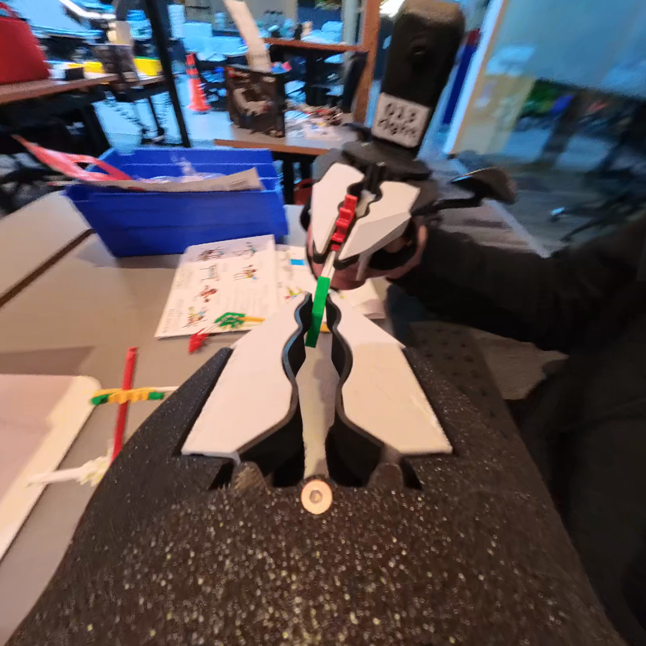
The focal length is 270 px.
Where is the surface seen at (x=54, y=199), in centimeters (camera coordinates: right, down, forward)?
(-55.3, -25.4, 55.7)

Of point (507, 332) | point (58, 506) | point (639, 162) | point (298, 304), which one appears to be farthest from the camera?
point (639, 162)

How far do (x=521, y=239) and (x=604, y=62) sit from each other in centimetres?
261.3

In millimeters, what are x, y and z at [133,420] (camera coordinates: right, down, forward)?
(-180, 93, 257)

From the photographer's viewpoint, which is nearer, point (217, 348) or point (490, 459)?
point (490, 459)

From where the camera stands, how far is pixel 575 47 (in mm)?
2904

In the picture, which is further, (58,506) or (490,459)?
(58,506)

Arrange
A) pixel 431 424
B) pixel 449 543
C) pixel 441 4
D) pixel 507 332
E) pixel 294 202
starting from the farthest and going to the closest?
1. pixel 294 202
2. pixel 507 332
3. pixel 441 4
4. pixel 431 424
5. pixel 449 543

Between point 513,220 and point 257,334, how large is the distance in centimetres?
303.7

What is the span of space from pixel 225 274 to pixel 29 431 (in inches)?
10.15

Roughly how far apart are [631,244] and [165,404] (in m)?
0.410

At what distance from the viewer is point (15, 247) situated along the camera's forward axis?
43.5cm

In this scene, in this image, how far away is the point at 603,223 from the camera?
2373 millimetres

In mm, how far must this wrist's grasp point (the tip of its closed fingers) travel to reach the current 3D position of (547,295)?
316

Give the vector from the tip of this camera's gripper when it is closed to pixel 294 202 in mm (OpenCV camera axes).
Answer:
(-180, -756, 1587)

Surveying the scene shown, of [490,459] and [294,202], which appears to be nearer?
[490,459]

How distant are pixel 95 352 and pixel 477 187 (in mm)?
660

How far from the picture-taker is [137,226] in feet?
1.308

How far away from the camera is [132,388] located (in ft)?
0.913

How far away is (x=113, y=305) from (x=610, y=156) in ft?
16.107

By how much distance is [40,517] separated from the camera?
20.4cm

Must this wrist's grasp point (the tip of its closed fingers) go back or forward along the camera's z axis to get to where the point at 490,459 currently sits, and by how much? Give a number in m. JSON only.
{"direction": "back", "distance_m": 0.091}

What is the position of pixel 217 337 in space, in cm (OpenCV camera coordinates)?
(-12.9, 1.8, 33.2)

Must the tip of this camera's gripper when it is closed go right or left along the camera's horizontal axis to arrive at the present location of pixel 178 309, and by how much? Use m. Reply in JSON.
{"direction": "left", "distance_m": 0.188}

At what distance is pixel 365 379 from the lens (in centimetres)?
8.2

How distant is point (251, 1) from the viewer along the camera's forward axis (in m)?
4.867

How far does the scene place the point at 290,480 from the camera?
23.0 cm
